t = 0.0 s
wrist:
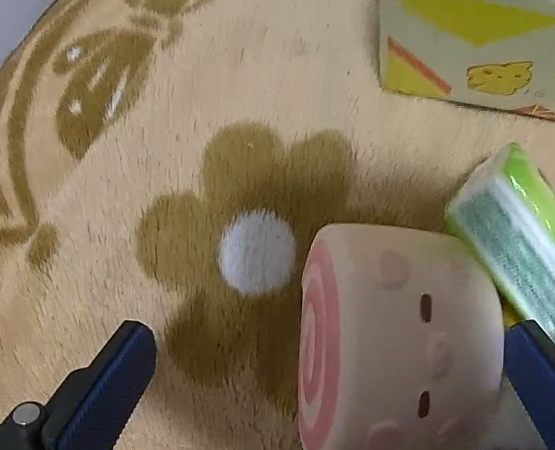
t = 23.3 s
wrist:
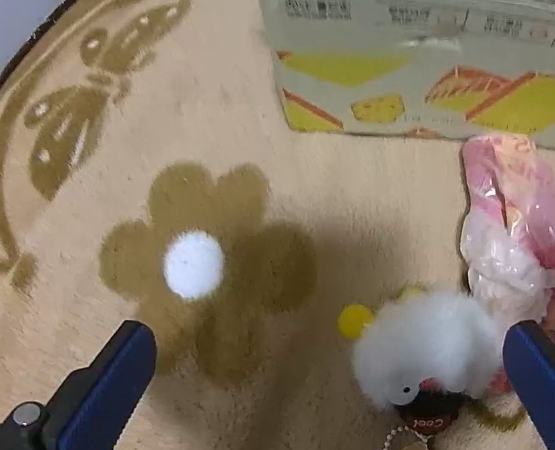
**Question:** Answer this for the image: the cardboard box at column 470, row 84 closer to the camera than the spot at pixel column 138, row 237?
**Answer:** Yes

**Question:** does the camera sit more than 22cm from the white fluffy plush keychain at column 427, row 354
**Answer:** No

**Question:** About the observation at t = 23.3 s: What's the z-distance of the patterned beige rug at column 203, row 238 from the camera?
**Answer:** 21.6cm

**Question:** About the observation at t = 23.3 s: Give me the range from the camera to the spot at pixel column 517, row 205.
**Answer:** 17.5cm

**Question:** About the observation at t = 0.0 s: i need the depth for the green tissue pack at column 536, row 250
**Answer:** 9.8cm

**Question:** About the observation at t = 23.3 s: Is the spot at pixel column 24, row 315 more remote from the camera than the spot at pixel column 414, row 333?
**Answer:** Yes

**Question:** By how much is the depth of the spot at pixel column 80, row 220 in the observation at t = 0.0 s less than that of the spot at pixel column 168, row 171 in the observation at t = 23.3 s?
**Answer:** 4.4cm

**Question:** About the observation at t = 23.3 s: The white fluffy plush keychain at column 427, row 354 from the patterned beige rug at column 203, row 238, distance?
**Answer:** 12.8cm

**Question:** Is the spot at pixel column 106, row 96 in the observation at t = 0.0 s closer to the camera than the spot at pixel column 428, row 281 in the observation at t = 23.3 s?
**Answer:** No

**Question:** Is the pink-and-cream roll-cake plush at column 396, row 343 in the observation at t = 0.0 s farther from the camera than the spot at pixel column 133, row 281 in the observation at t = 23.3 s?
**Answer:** No

